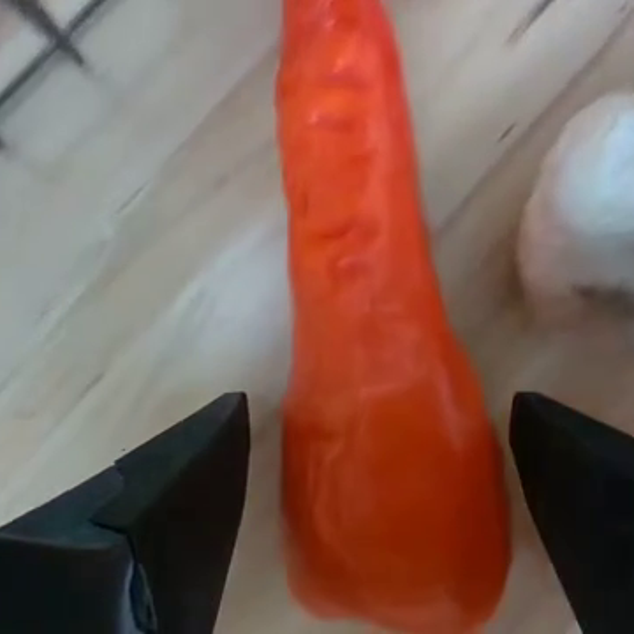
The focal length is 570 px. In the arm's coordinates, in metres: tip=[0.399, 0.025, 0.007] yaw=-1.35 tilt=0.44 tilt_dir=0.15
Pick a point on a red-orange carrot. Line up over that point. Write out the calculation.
Red-orange carrot: pixel (386, 405)
Spot straight below the gripper: (380, 421)
Error right in the picture ≈ -0.001 m
Error up in the picture ≈ 0.004 m
Picture right, in the arm's axes = (cos(yaw), sin(yaw)) = (cos(-1.35), sin(-1.35)) = (0.219, -0.976)
Picture up, in the arm's axes = (-sin(yaw), cos(yaw)) = (0.976, 0.219)
Move = error right × picture right + error up × picture up = -0.001 × (0.219, -0.976) + 0.004 × (0.976, 0.219) = (0.004, 0.002) m
Goal = tip + move = (0.399, 0.025) + (0.004, 0.002) = (0.403, 0.027) m
Distance to move = √(0.004² + 0.002²) = 0.004 m
Lined up before moving (within 0.02 m)? 0.004 < 0.02, so yes
